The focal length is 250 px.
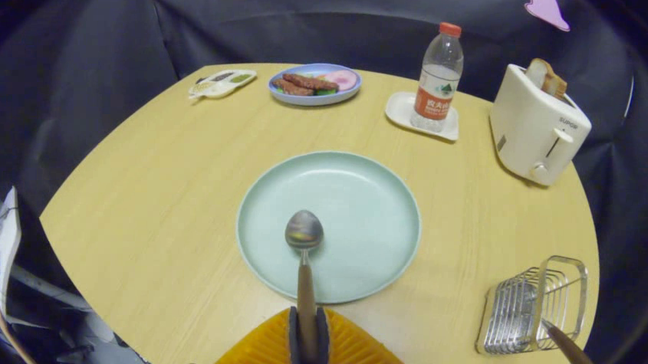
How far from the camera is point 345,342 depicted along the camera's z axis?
0.295 feet

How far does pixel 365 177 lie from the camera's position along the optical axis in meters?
0.326

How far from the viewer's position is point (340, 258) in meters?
0.249

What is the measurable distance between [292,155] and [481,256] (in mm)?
314

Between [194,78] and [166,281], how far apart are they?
0.791 metres

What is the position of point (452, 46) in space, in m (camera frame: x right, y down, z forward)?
(0.191, -0.238, 0.274)

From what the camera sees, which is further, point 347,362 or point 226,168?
point 226,168

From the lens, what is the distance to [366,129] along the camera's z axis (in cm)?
42.6

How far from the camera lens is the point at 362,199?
30.6 centimetres

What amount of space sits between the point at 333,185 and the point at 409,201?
10.0 cm

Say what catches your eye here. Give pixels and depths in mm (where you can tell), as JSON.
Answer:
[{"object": "wire cutlery holder", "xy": [533, 306]}, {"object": "fork", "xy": [567, 348]}, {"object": "wooden table", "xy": [161, 214], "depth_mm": 301}, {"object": "small white tray", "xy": [222, 83], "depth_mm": 573}, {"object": "pale green plate", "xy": [369, 191], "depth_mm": 314}, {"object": "water bottle", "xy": [439, 80]}]

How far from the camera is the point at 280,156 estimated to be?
37.8 cm

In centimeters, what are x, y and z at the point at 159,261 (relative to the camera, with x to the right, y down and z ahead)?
(-20.6, 11.0, 24.3)

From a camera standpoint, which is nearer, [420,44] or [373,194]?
[373,194]

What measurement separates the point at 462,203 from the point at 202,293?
13.84 inches

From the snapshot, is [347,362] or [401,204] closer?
[347,362]

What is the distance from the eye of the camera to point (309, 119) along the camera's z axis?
45.2cm

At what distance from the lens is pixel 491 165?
356 mm
